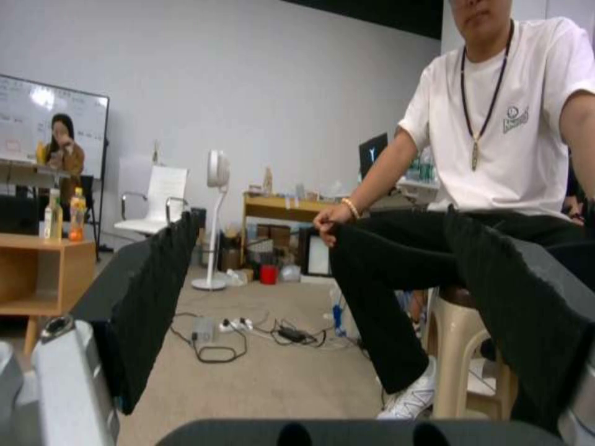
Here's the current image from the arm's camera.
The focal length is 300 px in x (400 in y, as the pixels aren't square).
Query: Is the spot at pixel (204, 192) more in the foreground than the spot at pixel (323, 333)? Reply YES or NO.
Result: NO
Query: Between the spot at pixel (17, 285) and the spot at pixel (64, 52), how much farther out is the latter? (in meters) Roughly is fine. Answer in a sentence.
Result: Compared with the spot at pixel (17, 285), the spot at pixel (64, 52) is farther from the lens by 2.7 meters.
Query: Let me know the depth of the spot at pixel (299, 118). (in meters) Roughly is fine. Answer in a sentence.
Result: The depth of the spot at pixel (299, 118) is 4.9 meters.
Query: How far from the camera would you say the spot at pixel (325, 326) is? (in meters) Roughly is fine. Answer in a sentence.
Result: Seen from the camera, the spot at pixel (325, 326) lies at a depth of 2.2 meters.
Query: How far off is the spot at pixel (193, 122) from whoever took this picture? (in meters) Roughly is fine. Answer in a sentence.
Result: Relative to the camera, the spot at pixel (193, 122) sits at a depth of 4.5 meters.
